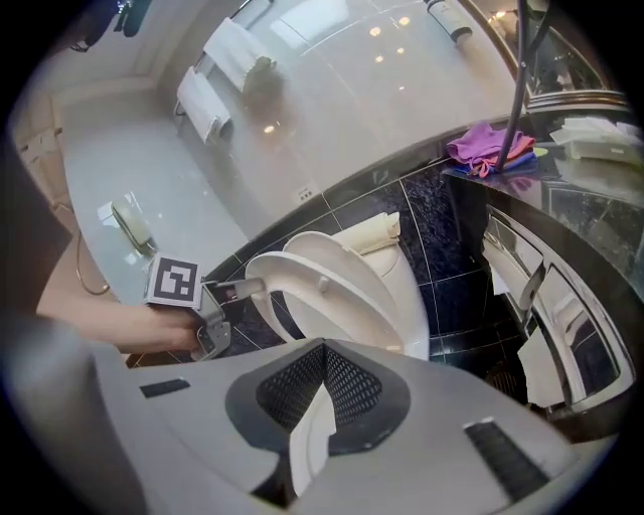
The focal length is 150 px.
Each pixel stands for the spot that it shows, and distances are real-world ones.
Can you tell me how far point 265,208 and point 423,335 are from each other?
73.7 centimetres

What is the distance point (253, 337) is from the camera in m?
0.598

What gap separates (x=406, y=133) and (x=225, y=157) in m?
0.638

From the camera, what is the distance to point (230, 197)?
58.9 cm

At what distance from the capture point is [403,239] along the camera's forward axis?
0.466m

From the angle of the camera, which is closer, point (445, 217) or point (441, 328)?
point (445, 217)

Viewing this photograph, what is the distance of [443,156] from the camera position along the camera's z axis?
0.286m

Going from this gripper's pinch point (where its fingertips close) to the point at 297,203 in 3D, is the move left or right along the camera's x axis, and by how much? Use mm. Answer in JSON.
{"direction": "left", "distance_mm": 84}

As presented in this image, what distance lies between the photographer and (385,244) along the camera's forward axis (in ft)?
1.291

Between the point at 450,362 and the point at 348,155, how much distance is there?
97.5 cm

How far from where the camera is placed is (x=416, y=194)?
0.374 m

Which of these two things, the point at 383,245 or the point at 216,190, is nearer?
the point at 383,245

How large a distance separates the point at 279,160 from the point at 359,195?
290mm

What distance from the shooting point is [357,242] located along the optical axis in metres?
0.420

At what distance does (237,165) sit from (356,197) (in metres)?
0.471

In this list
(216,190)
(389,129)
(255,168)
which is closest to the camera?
(389,129)

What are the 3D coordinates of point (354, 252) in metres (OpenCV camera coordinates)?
(0.067, -0.020, 0.315)

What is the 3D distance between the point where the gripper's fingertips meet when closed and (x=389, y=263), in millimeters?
329

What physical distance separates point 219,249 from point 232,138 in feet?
1.487

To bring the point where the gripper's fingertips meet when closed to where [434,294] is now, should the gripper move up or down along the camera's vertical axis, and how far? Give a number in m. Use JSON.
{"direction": "down", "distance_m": 0.078}

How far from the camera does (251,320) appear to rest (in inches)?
24.27

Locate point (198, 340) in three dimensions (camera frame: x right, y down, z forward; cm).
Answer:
(-17.9, 11.2, 16.8)

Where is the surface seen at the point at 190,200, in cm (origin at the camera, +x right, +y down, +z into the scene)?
(-57.0, -26.8, 50.5)

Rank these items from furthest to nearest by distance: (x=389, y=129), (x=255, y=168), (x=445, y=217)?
(x=255, y=168)
(x=445, y=217)
(x=389, y=129)

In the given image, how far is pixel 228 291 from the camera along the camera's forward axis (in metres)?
0.216

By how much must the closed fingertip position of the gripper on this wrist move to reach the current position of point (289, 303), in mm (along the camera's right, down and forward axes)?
(-104, 81, 378)

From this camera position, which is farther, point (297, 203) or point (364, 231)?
point (297, 203)
